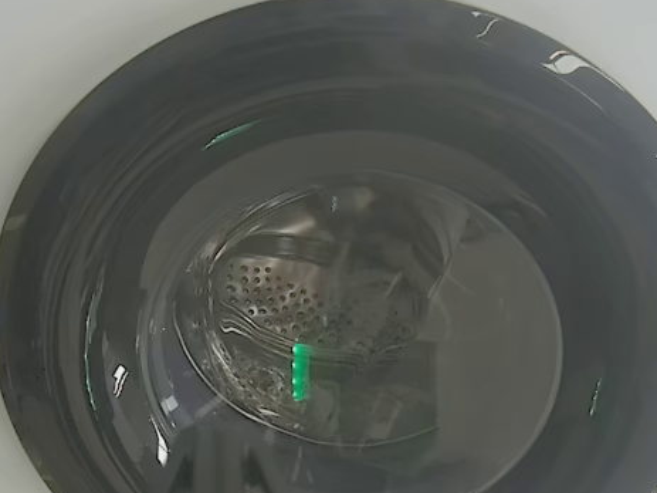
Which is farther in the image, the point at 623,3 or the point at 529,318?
the point at 529,318

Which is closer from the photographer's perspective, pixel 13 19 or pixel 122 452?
pixel 13 19

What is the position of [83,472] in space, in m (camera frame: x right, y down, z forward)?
(-0.184, 0.170, 0.497)

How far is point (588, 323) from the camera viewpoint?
46.1cm

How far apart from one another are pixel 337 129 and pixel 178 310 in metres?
0.185

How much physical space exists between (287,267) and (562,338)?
19.0 centimetres

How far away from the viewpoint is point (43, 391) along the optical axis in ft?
1.534

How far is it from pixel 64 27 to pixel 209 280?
0.196m

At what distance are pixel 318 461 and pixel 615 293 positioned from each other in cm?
26.0

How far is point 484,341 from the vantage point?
1.666ft

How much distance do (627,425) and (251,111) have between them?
0.312 metres

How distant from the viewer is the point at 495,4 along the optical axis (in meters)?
0.383

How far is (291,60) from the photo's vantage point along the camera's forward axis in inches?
14.85

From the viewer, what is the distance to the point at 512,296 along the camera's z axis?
0.485 metres

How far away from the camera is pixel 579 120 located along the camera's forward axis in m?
0.385

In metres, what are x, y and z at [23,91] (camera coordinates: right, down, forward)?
(-0.182, -0.094, 0.409)

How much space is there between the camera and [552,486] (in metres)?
0.498

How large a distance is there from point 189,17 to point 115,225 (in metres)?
0.130

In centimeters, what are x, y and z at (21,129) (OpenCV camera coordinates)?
(-18.8, -7.3, 42.0)

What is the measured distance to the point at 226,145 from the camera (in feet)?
1.351
